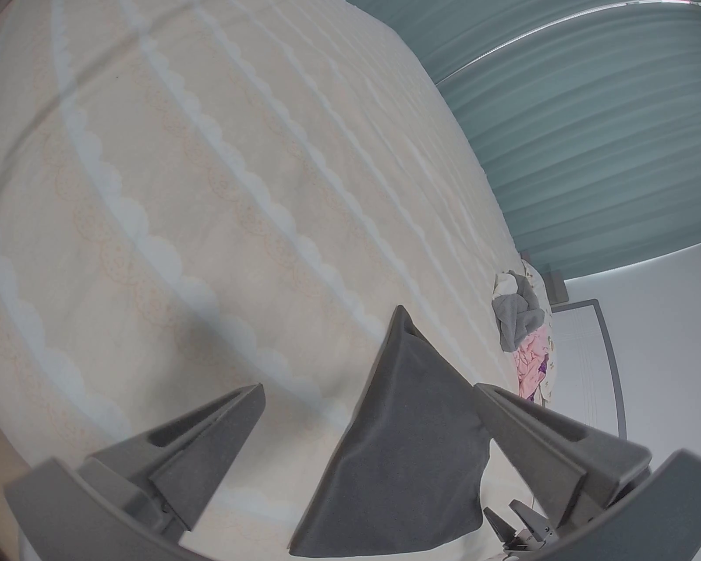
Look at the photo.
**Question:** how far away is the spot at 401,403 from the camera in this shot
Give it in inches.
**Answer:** The depth of the spot at 401,403 is 6.8 in.

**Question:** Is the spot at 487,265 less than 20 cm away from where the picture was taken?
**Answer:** No

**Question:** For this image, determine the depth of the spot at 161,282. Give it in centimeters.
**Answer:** Seen from the camera, the spot at 161,282 lies at a depth of 9.8 cm.

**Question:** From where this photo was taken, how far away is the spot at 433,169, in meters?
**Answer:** The range from the camera to the spot at 433,169 is 0.393 m.

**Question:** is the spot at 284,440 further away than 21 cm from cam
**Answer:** No

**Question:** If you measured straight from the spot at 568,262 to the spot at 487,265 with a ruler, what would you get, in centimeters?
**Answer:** The direct distance between the spot at 568,262 and the spot at 487,265 works out to 153.0 cm.

